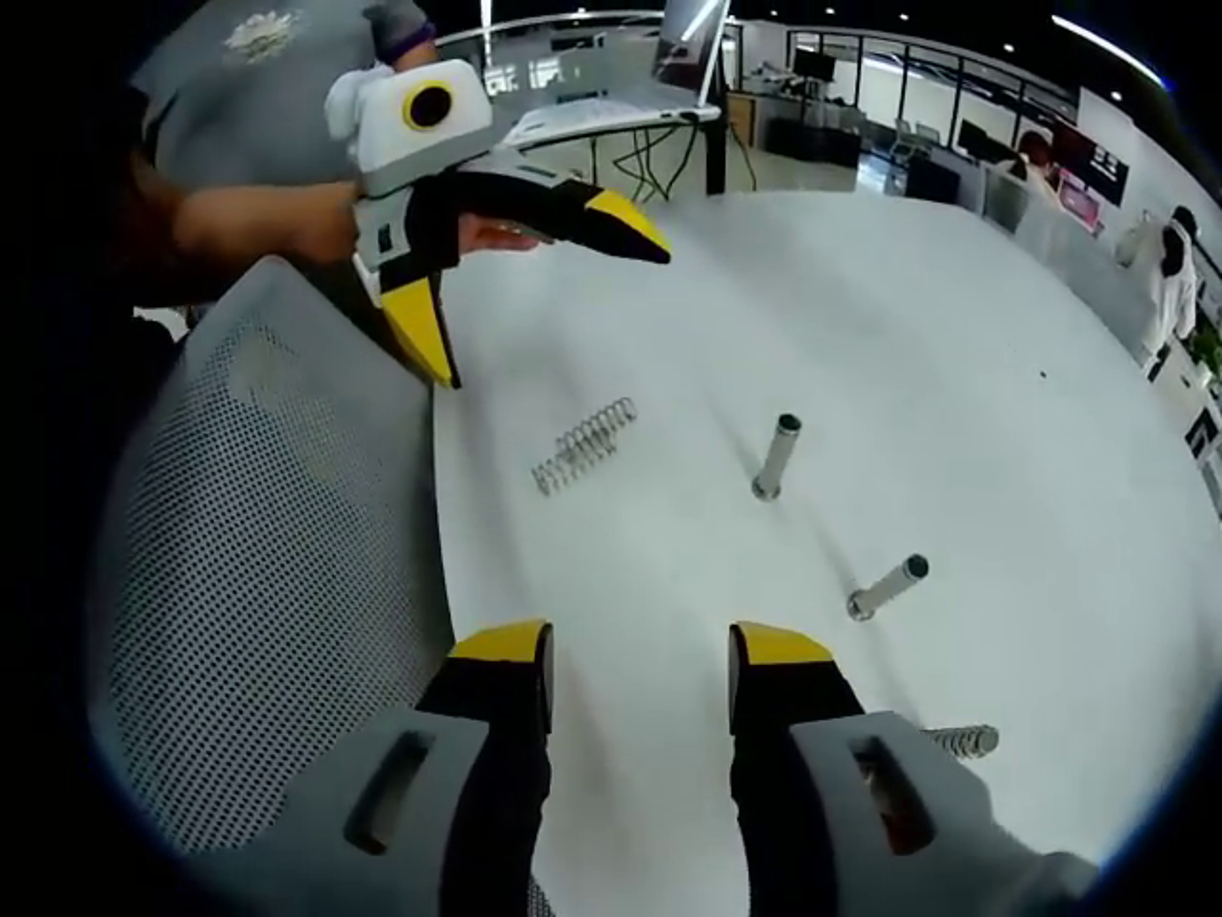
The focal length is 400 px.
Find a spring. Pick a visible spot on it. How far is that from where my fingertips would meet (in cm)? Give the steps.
Where the fingertips would meet: pixel (639, 634), depth ~ 12.5 cm
Spring: pixel (587, 444), depth ~ 24.9 cm
Forward = object depth - fingertip depth = 24.9 - 12.5 = 12.4 cm
Right of the fingertips ~ -2.9 cm
Down from the fingertips ~ -6.5 cm
Total distance = sqrt(forward**2 + right**2 + down**2) = sqrt(12.4**2 + (-2.9)**2 + (-6.5)**2) = 14.3 cm
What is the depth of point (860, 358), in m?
0.284
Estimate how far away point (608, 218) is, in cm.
16.5
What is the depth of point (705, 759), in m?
0.137
